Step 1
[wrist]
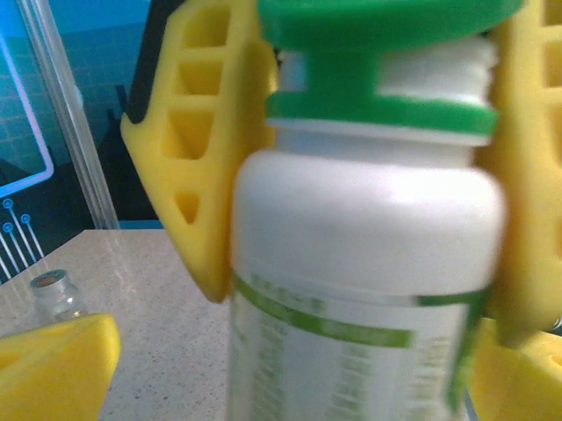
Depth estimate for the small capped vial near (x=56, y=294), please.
40.4 cm
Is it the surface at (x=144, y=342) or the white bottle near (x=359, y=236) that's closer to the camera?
the white bottle near (x=359, y=236)
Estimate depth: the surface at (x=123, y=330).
45.0 cm
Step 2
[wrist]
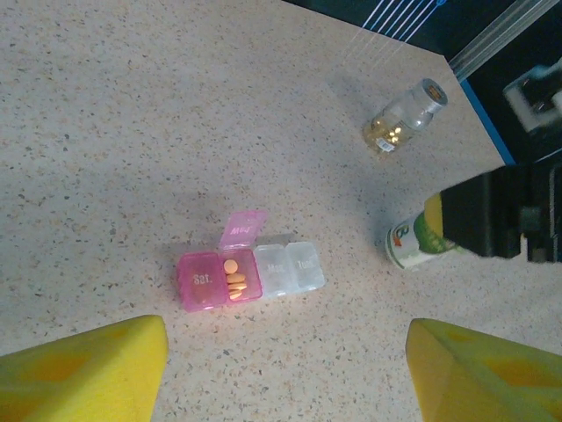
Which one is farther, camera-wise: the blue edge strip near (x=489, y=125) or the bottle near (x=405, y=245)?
the blue edge strip
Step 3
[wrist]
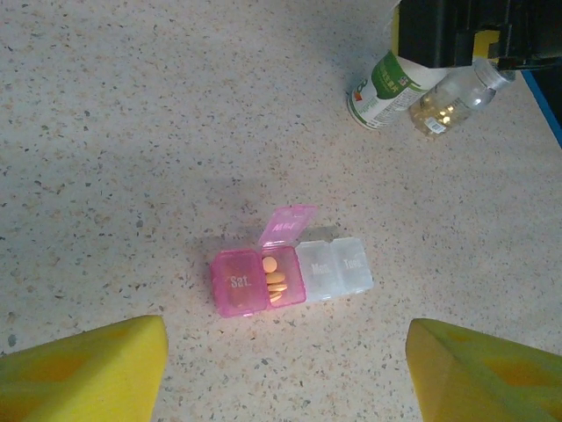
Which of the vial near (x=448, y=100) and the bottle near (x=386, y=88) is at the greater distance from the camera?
the vial
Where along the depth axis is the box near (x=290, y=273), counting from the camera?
22.3 cm
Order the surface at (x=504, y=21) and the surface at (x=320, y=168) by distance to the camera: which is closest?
the surface at (x=504, y=21)
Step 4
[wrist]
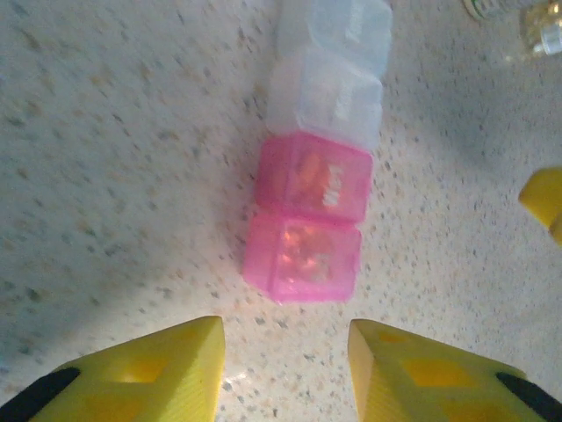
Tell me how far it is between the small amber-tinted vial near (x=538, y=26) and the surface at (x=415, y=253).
19.5 cm
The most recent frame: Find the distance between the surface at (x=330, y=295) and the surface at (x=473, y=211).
15.5 cm
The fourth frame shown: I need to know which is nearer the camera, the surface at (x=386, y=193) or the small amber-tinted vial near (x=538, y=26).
the surface at (x=386, y=193)
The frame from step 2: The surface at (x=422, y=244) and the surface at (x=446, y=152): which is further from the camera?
the surface at (x=446, y=152)
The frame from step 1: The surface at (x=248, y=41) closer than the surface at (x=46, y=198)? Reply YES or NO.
YES
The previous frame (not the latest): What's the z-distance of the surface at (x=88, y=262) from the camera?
19.5 cm
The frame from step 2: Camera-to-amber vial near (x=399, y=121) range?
39.4 cm
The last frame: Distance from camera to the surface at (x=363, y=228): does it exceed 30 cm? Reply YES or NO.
NO
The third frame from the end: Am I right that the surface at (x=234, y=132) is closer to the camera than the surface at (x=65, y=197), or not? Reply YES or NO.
NO
